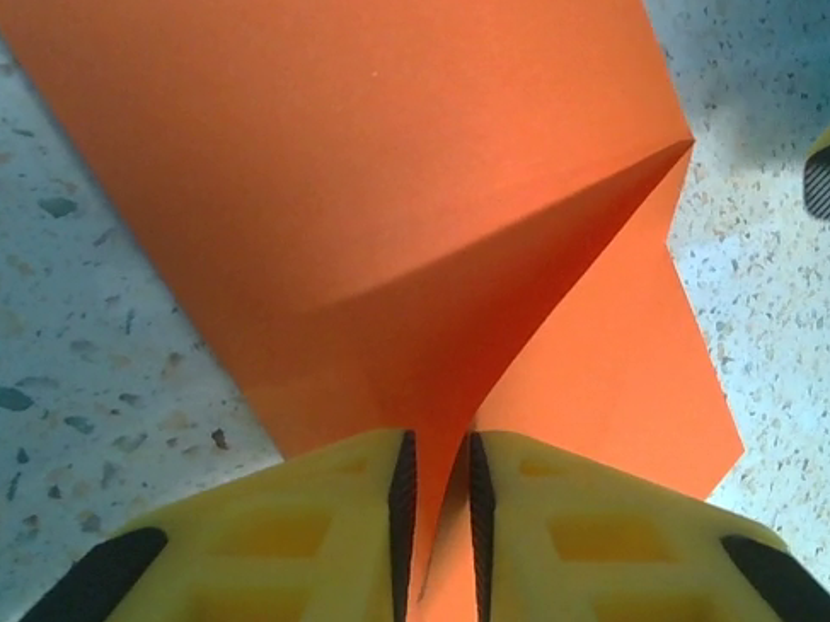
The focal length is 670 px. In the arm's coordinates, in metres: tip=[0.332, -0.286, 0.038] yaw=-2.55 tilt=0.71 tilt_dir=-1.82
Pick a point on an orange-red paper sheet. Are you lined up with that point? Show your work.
Orange-red paper sheet: at (341, 48)
Where the gripper would land if it went straight down: (365, 413)
Offset right in the image ≈ -0.004 m
Offset up in the image ≈ 0.062 m
Image right, in the arm's axes = (cos(yaw), sin(yaw)) = (cos(-2.55), sin(-2.55)) = (-0.830, -0.558)
Image up, in the arm's axes = (-sin(yaw), cos(yaw)) = (0.558, -0.830)
Move = offset right × image right + offset up × image up = -0.004 × (-0.830, -0.558) + 0.062 × (0.558, -0.830) = (0.038, -0.049) m
Goal = tip + move = (0.332, -0.286) + (0.038, -0.049) = (0.370, -0.335) m
Distance to move = √(0.038² + (-0.049)²) = 0.062 m
Lined up (within 0.02 m)? 0.062 ≥ 0.02, so no
